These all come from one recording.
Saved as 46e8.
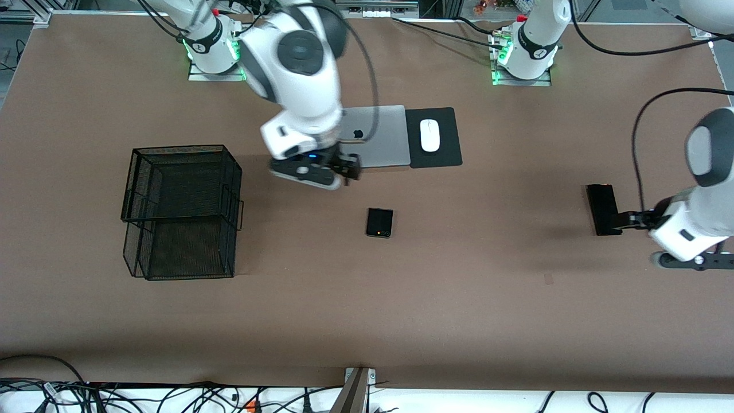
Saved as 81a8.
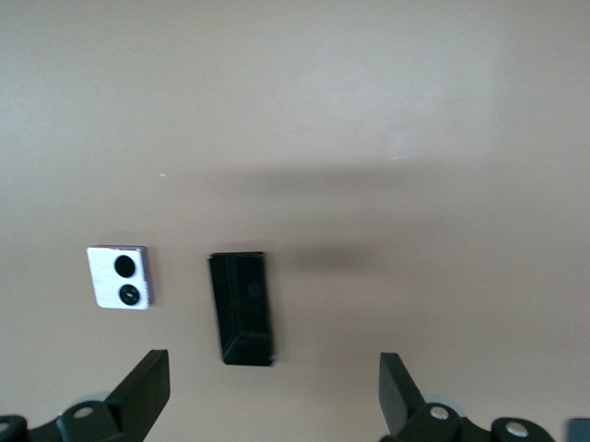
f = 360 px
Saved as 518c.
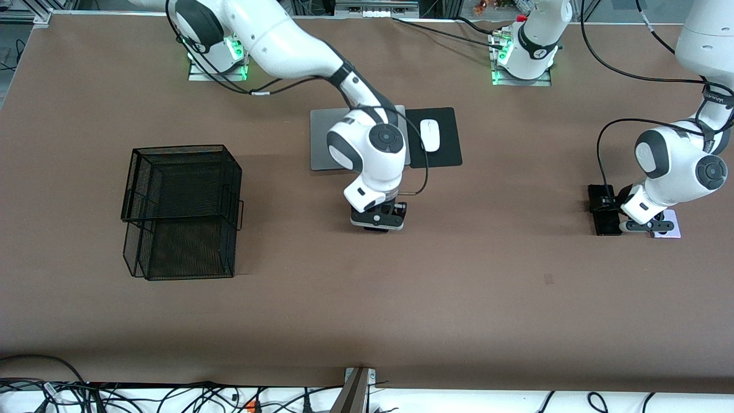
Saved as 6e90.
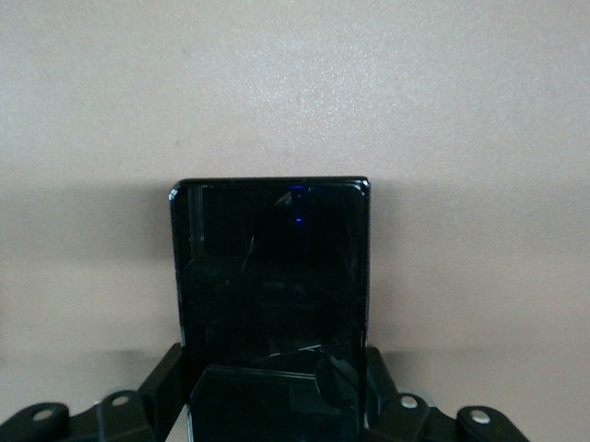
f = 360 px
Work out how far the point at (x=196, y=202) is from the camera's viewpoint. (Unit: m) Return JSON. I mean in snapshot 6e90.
{"result_m": 0.123}
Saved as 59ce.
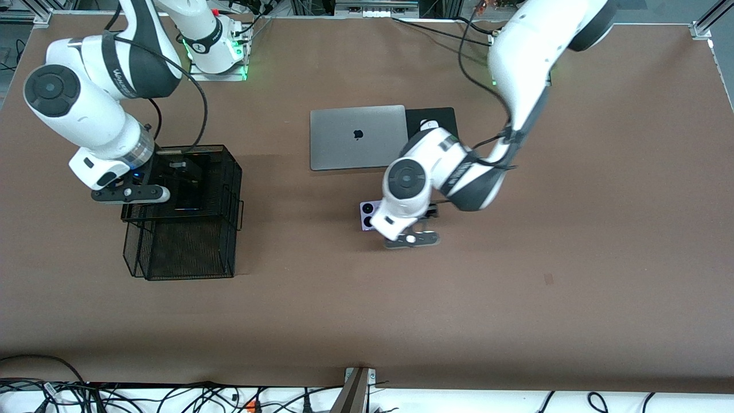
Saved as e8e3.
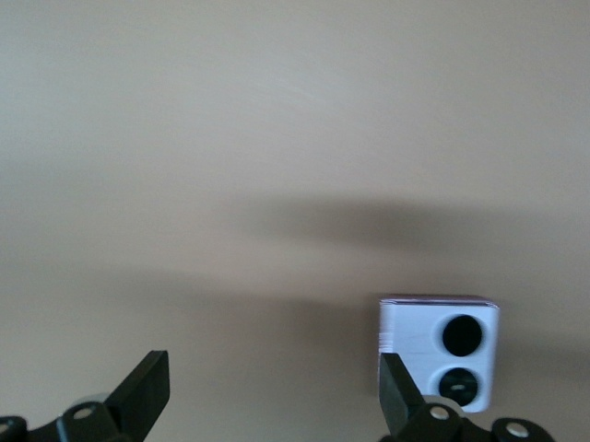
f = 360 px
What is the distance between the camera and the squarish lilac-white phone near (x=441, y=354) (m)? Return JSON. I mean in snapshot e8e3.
{"result_m": 0.249}
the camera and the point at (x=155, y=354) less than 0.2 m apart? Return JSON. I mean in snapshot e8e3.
{"result": true}
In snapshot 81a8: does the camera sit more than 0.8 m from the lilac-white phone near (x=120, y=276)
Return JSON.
{"result": false}
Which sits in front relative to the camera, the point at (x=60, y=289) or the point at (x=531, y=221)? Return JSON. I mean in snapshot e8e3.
{"result": "point at (x=531, y=221)"}
